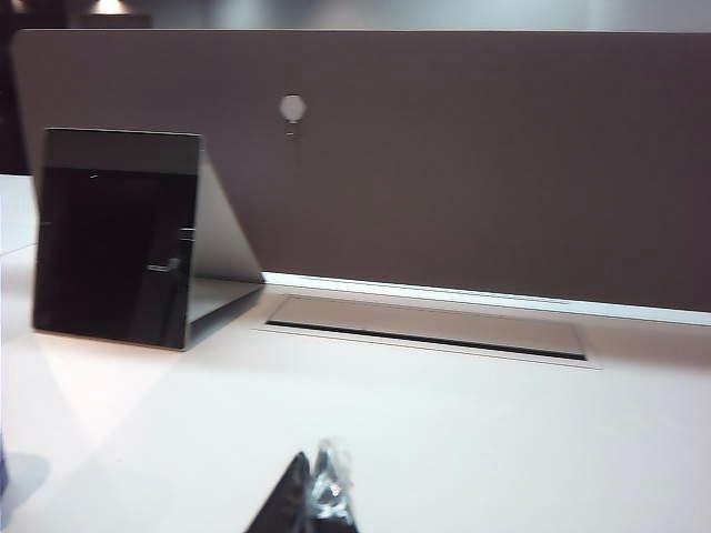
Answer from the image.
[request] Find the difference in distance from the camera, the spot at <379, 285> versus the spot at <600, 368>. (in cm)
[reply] 20.1 centimetres
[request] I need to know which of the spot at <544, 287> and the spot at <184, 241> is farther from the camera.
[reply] the spot at <544, 287>
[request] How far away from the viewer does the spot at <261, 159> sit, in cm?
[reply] 69.0 centimetres
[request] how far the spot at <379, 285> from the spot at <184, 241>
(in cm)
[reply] 29.7 centimetres
